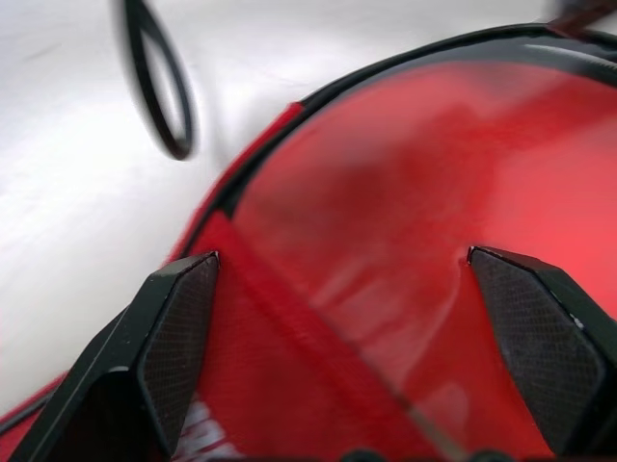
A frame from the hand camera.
the spot at (510, 345) depth estimate: 82mm
lens-to-spot at (281, 327) distance: 93mm
front-most of the spot at (95, 211), the spot at (433, 297): The spot at (433, 297)
distance from camera to the spot at (216, 149): 141mm
the spot at (271, 297) to the spot at (433, 297) straight line: 42mm
Distance (the spot at (281, 327), the spot at (216, 149)): 77mm
Euclidean the spot at (95, 211)–the spot at (510, 345): 129mm
the spot at (271, 297) depth estimate: 97mm
